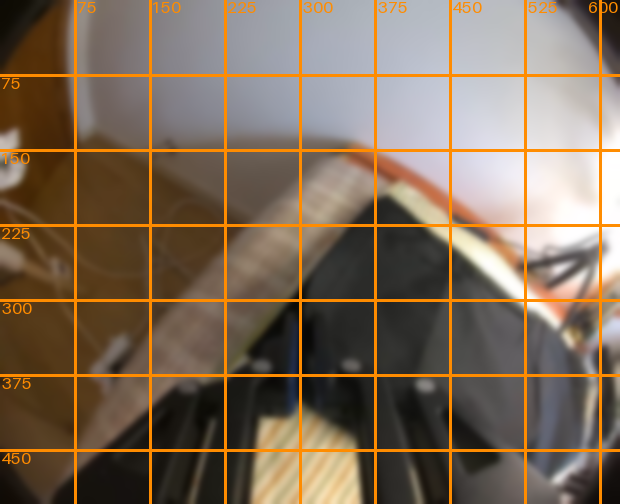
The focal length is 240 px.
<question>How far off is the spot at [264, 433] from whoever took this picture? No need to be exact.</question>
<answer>About 10 centimetres from the camera.</answer>
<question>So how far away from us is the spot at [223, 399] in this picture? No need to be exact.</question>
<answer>Roughly 6 centimetres from the viewpoint.</answer>
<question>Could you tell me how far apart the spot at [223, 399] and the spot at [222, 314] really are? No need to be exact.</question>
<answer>I get 8 centimetres.</answer>
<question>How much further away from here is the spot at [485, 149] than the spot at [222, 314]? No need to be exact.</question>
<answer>Just about 12 centimetres.</answer>
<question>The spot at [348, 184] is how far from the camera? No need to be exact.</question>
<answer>25 centimetres or so.</answer>
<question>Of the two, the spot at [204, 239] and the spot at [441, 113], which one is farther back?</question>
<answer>The spot at [204, 239] sits farther back.</answer>
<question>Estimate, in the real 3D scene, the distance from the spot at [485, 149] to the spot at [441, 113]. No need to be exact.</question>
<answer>I'd say 9 centimetres.</answer>
